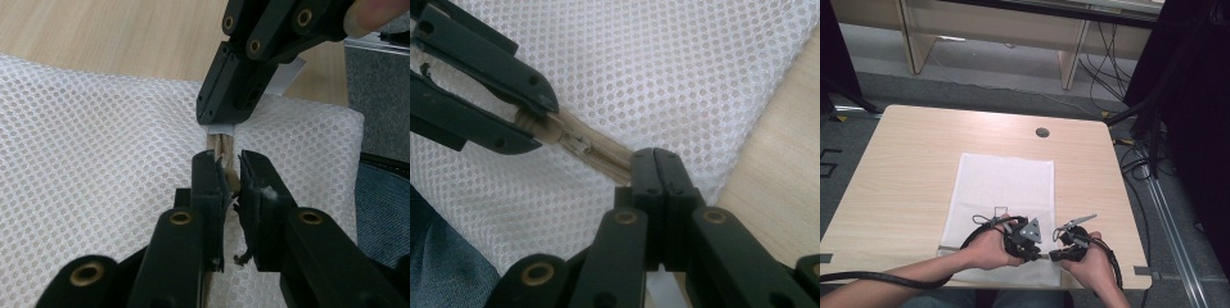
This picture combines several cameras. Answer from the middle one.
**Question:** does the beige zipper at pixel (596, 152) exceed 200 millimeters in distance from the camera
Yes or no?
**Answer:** no

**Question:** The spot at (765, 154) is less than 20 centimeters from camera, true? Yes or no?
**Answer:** yes

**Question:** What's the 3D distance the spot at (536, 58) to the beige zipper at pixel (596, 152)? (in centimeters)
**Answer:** 5.5 centimeters

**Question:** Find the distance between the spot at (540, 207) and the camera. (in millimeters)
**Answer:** 116 millimeters

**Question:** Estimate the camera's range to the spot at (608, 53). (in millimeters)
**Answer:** 123 millimeters

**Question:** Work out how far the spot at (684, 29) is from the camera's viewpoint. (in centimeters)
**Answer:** 11.7 centimeters

